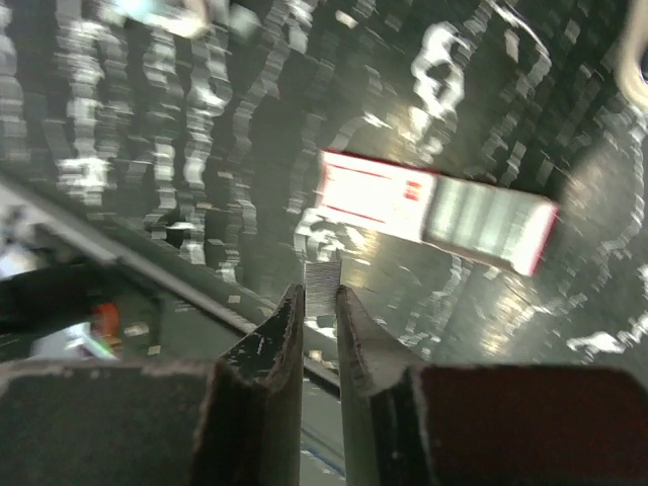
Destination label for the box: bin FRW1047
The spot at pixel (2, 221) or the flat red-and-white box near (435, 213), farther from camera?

the spot at pixel (2, 221)

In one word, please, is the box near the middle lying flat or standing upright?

Flat

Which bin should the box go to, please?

Bin FRW1047

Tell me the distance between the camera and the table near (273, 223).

28 cm

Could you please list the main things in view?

Gripper fingers, small silvery piece, red-and-white box, shiny tabletop

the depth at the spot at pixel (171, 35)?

29 cm

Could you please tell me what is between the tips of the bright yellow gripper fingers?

The gripper fingers are actually dark, not bright yellow, and a small silvery piece is between their tips.

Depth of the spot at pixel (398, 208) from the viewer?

23 cm

